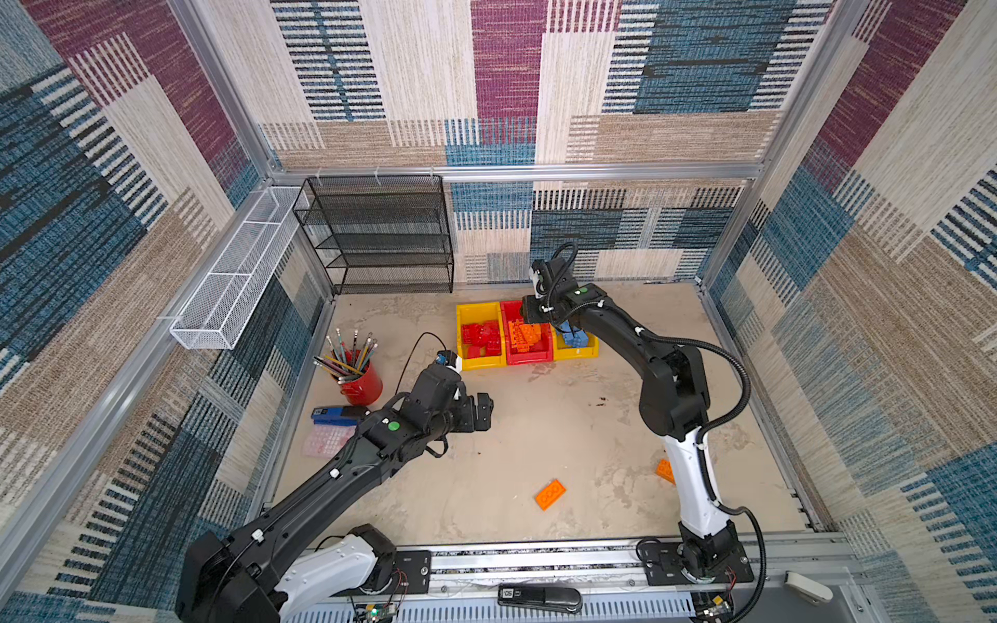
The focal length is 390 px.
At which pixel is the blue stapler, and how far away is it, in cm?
(328, 416), 92.4 cm
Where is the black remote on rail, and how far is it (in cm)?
(538, 597), 67.7 cm
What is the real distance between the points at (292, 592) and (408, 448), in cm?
20.8
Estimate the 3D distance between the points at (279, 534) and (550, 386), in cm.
70.3
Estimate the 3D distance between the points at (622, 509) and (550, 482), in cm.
15.6
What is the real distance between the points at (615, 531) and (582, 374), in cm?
37.2
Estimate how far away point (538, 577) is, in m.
0.746
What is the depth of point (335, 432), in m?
0.921
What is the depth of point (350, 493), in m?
0.485
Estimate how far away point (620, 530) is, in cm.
79.8
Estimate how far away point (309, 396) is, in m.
0.998
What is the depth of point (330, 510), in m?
0.461
